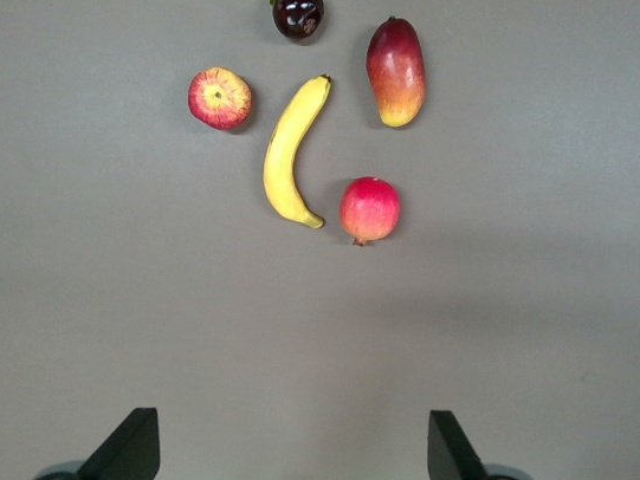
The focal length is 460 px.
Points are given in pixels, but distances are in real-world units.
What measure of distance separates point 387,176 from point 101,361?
19.51 inches

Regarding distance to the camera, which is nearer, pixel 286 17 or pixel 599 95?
pixel 286 17

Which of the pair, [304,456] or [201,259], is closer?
[201,259]

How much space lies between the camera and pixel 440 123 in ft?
1.969

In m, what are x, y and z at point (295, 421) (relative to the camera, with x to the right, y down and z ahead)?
(-0.037, 0.273, 0.677)

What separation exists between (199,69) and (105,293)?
0.339 metres

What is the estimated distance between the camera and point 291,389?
26.35 inches

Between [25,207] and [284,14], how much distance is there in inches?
17.25

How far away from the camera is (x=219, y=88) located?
0.543 meters

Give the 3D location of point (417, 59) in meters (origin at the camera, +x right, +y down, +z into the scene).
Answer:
(0.113, -0.210, 0.541)

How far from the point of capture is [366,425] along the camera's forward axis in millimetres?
674

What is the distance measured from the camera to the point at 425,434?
26.50 inches

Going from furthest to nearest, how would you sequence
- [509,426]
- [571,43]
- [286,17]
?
[509,426]
[571,43]
[286,17]

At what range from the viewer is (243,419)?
68.0 centimetres

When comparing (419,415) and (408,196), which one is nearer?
(408,196)

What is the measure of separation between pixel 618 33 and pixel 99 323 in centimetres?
79.3

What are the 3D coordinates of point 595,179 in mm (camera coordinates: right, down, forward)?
(364, -80, 603)

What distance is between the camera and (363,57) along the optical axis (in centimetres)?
59.2

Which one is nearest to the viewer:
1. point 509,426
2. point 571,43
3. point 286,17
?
point 286,17

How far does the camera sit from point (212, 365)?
66.7 cm

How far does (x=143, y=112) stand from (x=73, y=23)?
0.454 ft

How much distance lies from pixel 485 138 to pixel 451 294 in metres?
0.214

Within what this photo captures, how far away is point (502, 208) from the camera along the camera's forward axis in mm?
615
